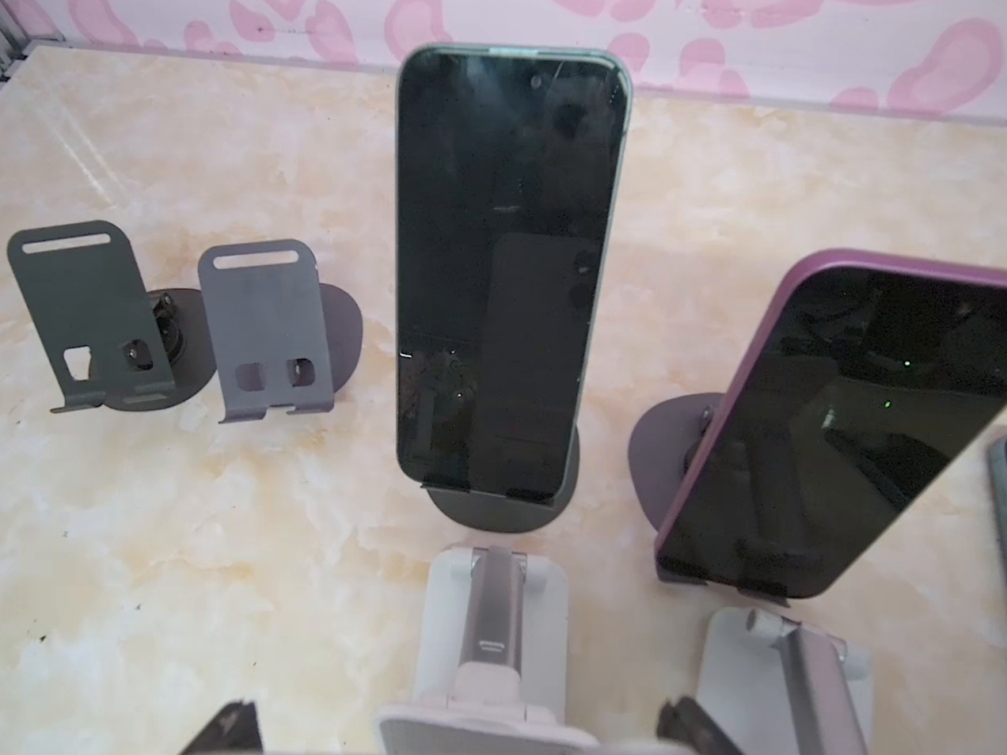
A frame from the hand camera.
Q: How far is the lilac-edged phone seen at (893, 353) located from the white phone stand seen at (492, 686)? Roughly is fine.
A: Straight line: 15 cm.
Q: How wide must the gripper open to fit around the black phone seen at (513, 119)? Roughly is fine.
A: Around 7 cm across.
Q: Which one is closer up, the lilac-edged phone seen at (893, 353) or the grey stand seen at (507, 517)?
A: I'd say the lilac-edged phone.
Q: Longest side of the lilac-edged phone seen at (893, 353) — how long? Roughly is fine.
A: That's around 15 cm.
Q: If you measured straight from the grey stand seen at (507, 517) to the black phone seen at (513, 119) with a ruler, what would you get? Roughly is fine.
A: My estimate is 17 cm.
